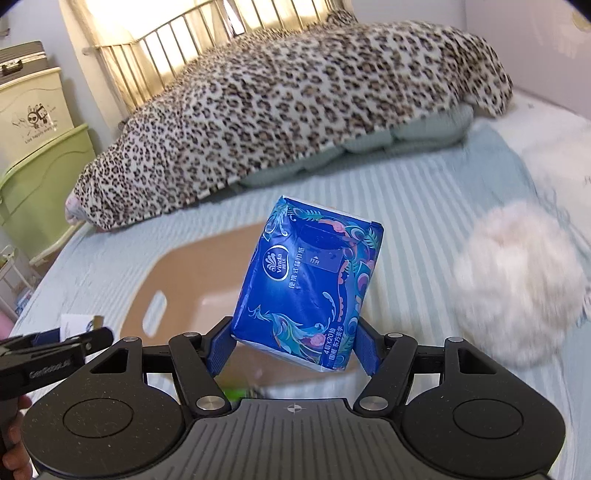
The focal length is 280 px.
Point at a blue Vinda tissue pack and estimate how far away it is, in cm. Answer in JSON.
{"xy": [310, 268], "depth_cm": 13.1}
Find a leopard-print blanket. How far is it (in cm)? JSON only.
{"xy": [269, 99], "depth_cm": 57.0}
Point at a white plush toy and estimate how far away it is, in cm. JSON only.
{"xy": [518, 289], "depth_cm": 20.2}
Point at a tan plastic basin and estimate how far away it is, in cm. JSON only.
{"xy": [198, 277], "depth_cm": 45.2}
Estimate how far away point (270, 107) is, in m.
0.58
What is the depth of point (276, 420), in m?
0.05
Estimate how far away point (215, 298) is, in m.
0.47
